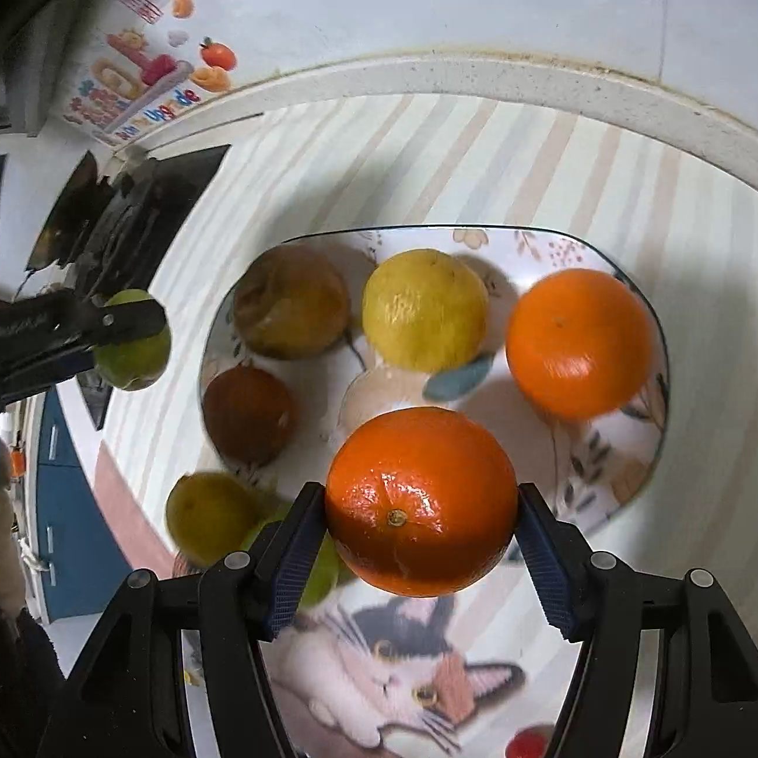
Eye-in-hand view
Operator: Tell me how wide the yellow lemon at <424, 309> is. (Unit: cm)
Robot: It's about 5.4 centimetres across.
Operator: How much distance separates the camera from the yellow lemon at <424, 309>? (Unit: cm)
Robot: Around 13.9 centimetres.
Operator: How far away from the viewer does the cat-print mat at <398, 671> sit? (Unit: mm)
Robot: Close to 171 millimetres.
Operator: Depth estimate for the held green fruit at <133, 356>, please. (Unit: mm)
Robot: It's about 137 millimetres away.
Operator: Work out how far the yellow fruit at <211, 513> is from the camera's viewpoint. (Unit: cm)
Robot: About 17.4 centimetres.
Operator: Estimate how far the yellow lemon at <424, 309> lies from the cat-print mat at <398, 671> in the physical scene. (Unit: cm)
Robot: Looks like 20.3 centimetres.
